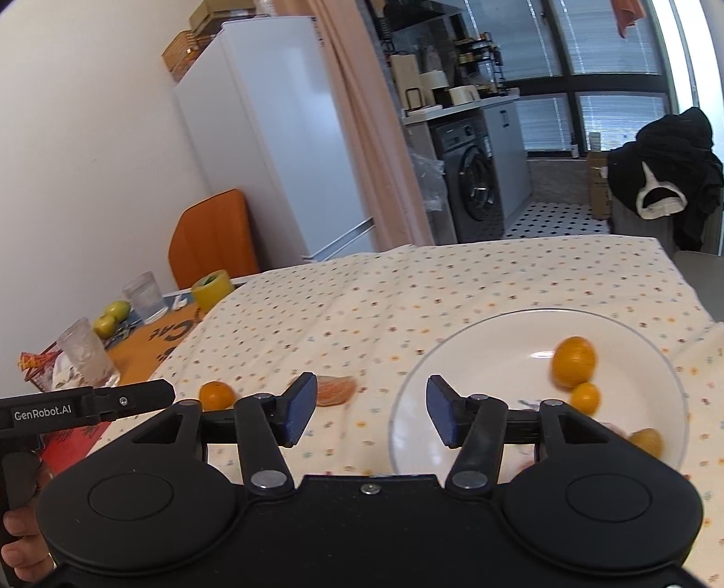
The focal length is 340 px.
Tell me how far into the scene the plate @ (475, 345) sits, measured from the camera. (in meters) Leave out the unit. Answer: 0.27
Which is nearest the camera out of the bigger orange citrus @ (574, 361) and the surface at (163, 269)? Answer: bigger orange citrus @ (574, 361)
Which object lies further away from the lens, the surface at (191, 149) or the surface at (306, 158)? Answer: surface at (191, 149)
What depth does the camera see the surface at (357, 168) at? (in meters) Leave out the unit. Answer: 1.21
Give me the depth of the surface at (187, 180). (in meters) Leave out the unit. Answer: 1.27
Let me know the depth of the surface at (547, 60). (in meters) Leave out the unit. Answer: 1.84
